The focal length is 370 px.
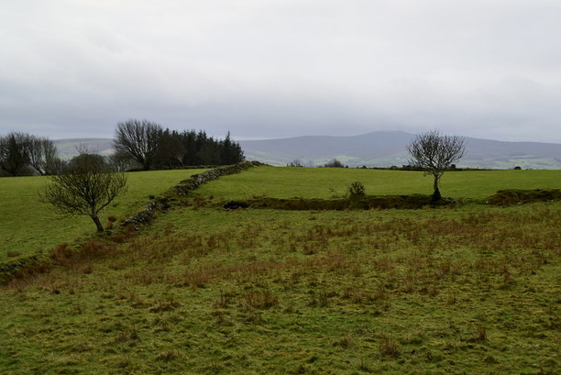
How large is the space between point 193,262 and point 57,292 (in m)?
7.38

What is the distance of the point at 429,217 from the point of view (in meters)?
31.8

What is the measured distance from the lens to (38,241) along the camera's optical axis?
1132 inches

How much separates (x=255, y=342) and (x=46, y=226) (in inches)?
1202

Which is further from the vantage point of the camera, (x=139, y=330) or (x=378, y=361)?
(x=139, y=330)

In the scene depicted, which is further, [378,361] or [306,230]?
[306,230]

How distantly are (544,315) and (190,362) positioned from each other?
10.6m

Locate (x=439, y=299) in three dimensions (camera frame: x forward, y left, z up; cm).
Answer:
(1325, -575, -405)

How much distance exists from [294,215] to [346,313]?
80.4ft

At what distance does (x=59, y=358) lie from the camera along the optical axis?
10.2 m

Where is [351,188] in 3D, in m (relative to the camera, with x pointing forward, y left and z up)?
(42.45, -8.24, -0.11)

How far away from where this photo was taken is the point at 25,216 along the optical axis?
119 ft

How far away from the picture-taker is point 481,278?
15.3 meters

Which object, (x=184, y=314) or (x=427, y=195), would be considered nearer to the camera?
(x=184, y=314)

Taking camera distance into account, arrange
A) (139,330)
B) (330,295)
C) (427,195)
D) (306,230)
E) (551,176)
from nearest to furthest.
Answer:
(139,330) < (330,295) < (306,230) < (427,195) < (551,176)

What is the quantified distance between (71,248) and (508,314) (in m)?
26.9

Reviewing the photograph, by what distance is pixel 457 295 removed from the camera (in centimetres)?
1353

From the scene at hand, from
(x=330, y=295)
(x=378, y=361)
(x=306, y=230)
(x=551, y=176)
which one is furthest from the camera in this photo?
(x=551, y=176)

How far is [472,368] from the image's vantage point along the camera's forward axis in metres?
8.69

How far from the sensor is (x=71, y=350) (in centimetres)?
1078

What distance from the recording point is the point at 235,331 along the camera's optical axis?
454 inches

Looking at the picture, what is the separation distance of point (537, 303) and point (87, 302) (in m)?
17.3

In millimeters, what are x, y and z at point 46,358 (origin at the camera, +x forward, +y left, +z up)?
(10304, 6563, -4780)
